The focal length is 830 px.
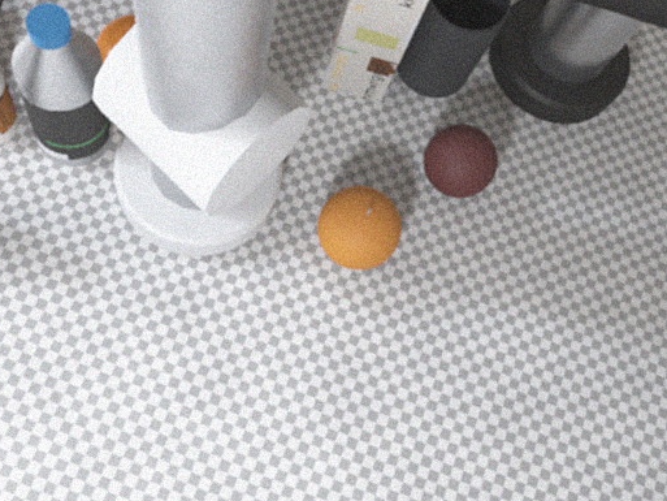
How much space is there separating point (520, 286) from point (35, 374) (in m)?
0.42

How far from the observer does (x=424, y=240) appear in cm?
75.4

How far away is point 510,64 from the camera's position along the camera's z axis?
79.1 cm

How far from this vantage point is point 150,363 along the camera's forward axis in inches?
26.62

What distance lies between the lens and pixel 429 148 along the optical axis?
73.4 cm

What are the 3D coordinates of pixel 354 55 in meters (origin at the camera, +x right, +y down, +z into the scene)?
(0.018, -0.171, 0.725)

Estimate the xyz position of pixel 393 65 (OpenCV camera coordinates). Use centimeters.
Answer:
(5.3, -16.2, 72.7)

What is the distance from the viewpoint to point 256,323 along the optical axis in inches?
27.65

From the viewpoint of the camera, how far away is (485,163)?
0.72 meters

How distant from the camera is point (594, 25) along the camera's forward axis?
2.340ft

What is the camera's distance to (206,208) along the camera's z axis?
58.4 centimetres

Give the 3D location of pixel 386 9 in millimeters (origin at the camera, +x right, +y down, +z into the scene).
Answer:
(43, -192, 657)

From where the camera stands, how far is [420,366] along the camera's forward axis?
716 millimetres
